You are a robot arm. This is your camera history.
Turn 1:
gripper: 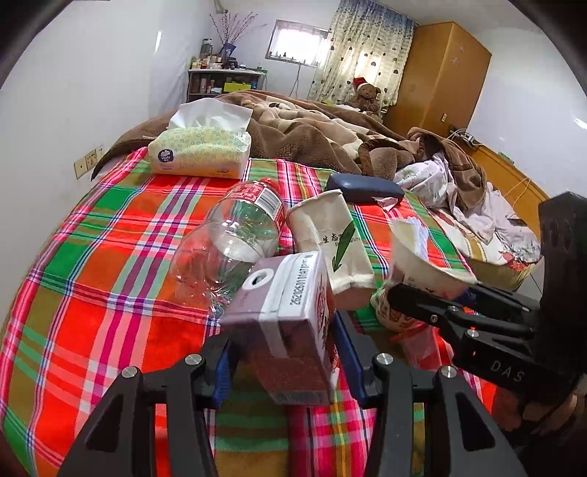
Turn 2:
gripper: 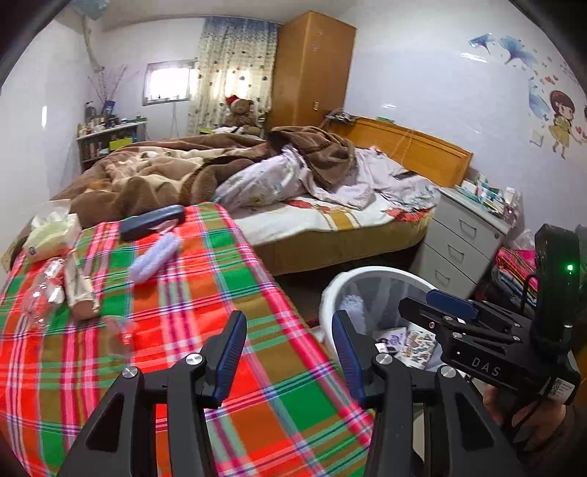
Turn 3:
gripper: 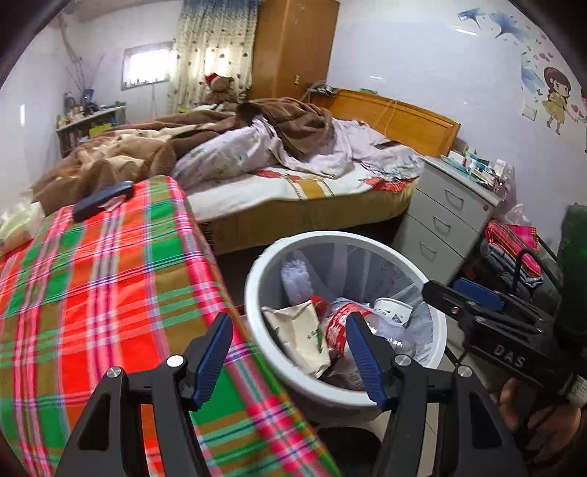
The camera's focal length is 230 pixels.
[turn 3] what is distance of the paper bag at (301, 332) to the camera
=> The depth is 25 cm.
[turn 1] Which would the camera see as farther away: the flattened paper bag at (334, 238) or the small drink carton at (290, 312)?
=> The flattened paper bag sits farther back.
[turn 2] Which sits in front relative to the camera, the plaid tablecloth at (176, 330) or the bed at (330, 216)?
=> It looks like the plaid tablecloth is nearer.
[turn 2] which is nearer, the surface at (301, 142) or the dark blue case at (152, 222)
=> That would be the dark blue case at (152, 222).
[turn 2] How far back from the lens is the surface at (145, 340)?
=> 20 cm, roughly.
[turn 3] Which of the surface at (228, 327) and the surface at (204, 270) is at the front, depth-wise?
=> The surface at (228, 327) sits closer.
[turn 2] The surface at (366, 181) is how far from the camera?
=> It's 104 cm away.
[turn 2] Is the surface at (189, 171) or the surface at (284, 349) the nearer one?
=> The surface at (284, 349) is in front.
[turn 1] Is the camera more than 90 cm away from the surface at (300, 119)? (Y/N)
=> N.
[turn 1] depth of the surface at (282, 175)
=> 32 cm from the camera.
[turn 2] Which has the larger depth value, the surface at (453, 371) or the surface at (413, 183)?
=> the surface at (413, 183)
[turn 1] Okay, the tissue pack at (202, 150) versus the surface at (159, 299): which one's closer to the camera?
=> Closer: the surface at (159, 299)
